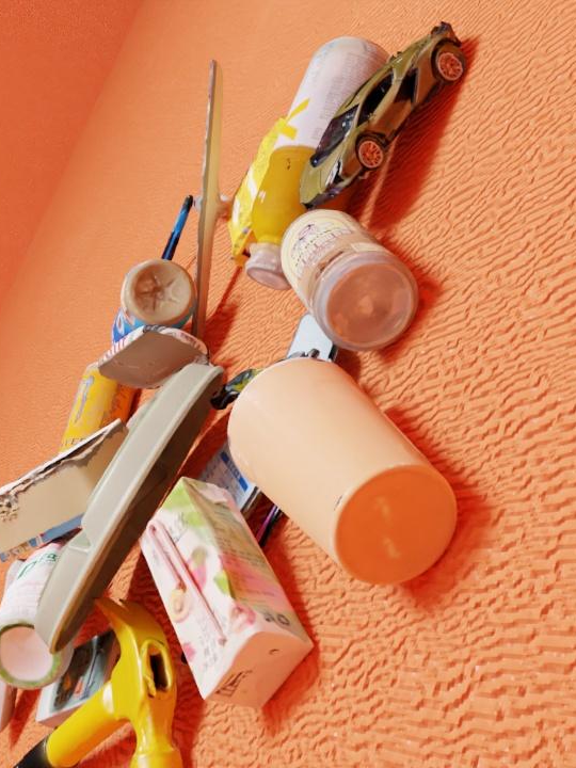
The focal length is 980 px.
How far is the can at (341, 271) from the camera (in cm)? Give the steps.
Edge pixels: (290, 224), (400, 335)
Real size: about 9.4 cm
Apparent size = sqrt((400 - 290)^2 + (335 - 224)^2) = 156 px
Distance = focal length * real size / apparent size = 980 * 9.4 / 156 = 59.1 cm
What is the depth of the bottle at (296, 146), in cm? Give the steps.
Edge pixels: (352, 36), (248, 277)
Real size: about 19.1 cm
Apparent size = sqrt((352 - 248)^2 + (277 - 36)^2) = 262 px
Distance = focal length * real size / apparent size = 980 * 19.1 / 262 = 71.4 cm
